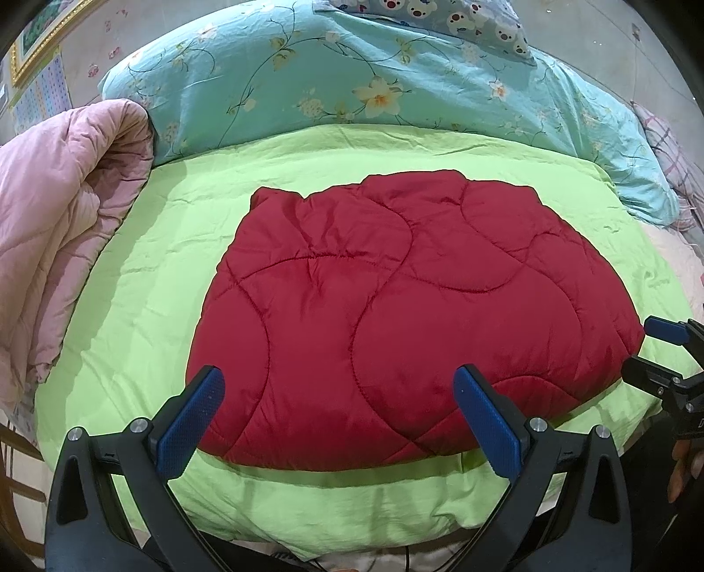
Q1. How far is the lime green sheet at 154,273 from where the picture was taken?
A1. around 0.366 m

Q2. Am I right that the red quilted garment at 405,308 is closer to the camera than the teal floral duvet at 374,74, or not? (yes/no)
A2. yes

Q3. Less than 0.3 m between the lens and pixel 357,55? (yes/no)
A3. no

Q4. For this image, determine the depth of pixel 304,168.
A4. around 0.502 m

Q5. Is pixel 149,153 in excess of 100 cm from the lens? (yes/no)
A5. no

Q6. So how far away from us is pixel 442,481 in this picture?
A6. around 0.195 m

